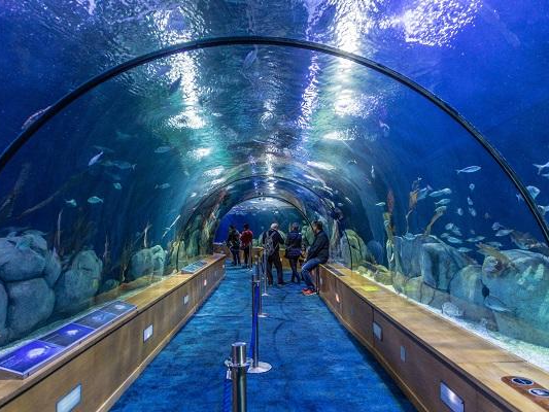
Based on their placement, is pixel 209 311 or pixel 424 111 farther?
pixel 209 311

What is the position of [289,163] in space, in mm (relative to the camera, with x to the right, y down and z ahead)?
(400, -1117, 10552)

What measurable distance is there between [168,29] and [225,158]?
593 cm

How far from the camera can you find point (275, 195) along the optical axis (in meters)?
20.4

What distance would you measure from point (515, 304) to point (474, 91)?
86.2 inches

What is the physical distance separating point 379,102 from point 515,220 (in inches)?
82.2

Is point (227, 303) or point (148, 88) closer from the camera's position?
point (148, 88)

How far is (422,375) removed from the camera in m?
4.27

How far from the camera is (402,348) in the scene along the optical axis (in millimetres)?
4993

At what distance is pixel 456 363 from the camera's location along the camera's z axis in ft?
11.4

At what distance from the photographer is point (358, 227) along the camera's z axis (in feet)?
35.5

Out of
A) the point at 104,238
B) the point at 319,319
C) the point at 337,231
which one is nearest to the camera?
the point at 104,238

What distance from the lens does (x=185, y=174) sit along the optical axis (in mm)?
9055

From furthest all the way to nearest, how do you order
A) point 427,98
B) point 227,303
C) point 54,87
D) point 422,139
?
point 227,303
point 422,139
point 427,98
point 54,87

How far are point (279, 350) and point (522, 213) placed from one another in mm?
4143

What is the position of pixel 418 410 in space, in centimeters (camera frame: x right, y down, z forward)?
(154, 218, 435)

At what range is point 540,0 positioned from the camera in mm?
2660

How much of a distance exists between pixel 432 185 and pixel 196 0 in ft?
13.3

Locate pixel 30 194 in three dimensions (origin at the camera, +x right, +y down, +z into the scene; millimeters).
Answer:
(-2486, -121, 4050)

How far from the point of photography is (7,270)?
4.17 m

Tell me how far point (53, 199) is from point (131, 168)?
1886 millimetres

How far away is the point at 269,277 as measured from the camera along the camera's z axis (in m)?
14.7
